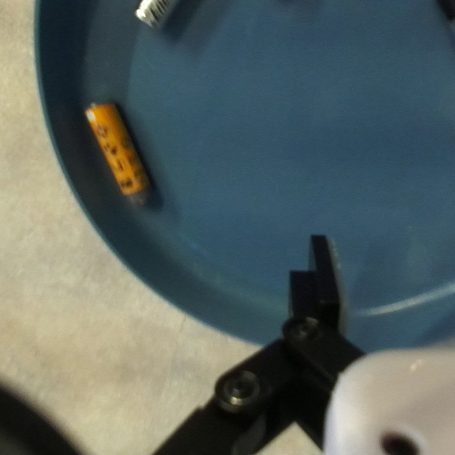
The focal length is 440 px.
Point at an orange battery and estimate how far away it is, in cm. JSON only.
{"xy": [117, 151], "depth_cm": 20.8}
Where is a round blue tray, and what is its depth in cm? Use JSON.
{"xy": [296, 152], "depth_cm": 21.3}
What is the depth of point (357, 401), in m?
0.070
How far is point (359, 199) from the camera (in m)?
0.219
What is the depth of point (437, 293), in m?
0.231
